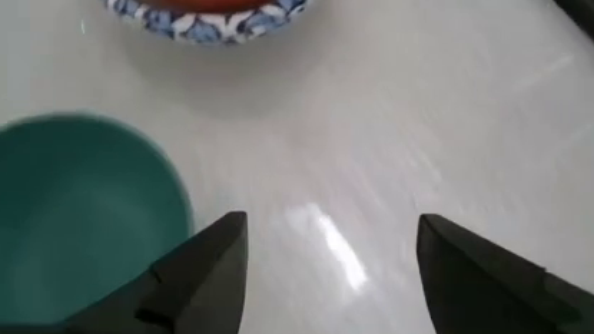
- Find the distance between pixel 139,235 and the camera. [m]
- It's roughly 0.285 meters from the lens.
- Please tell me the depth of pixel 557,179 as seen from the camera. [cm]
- I'd say 31.6 centimeters.
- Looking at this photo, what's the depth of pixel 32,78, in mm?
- Approximately 346 millimeters.
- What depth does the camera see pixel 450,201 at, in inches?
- I'd estimate 12.1 inches.
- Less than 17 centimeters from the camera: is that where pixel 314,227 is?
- Nope.
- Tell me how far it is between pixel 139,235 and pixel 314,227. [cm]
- Approximately 10.9 centimeters.
